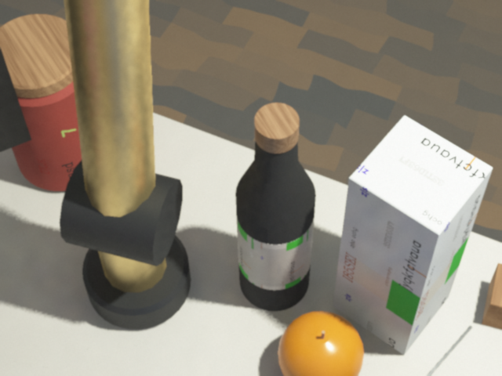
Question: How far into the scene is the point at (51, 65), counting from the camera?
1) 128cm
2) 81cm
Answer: 2

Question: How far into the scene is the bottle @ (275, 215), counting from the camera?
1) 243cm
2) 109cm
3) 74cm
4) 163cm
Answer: 3

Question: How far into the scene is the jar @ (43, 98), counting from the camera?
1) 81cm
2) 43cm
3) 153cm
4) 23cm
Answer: 1

